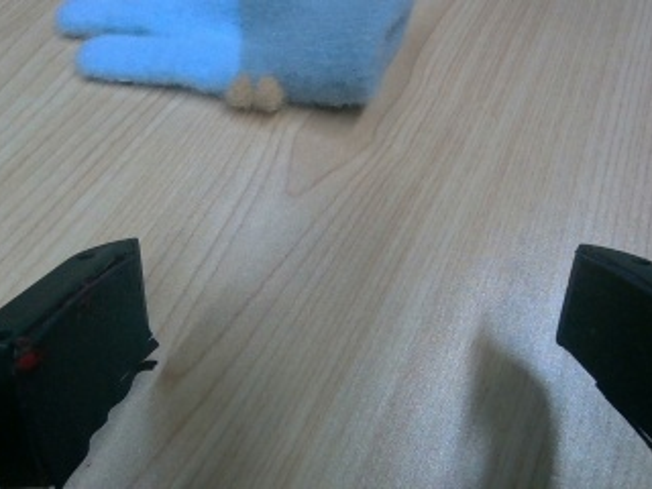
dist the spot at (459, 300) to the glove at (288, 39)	9.5 cm
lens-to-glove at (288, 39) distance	13.9 cm
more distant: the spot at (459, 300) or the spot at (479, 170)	The spot at (479, 170)
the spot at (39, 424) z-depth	5.5 cm
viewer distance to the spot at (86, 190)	12.8 cm
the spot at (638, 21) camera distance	17.6 cm
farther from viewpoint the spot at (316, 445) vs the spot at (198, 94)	The spot at (198, 94)
